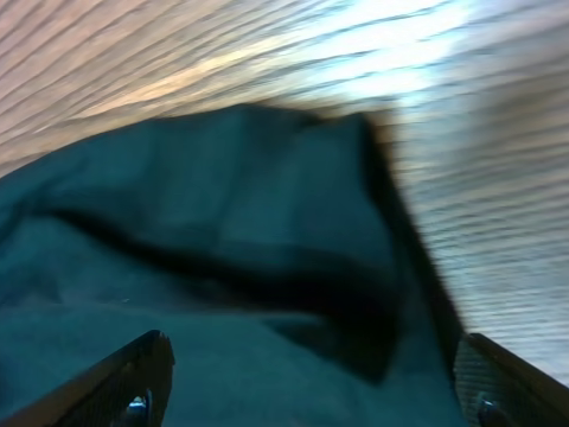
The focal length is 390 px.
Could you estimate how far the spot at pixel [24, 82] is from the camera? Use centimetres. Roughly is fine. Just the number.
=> 21
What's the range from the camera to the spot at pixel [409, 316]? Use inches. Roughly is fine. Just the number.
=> 7
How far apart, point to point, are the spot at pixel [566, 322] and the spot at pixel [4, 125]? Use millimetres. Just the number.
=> 306
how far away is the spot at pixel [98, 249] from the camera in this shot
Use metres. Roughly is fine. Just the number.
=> 0.22
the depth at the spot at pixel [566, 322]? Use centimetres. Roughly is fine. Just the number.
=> 15
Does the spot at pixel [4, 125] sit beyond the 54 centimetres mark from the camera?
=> no
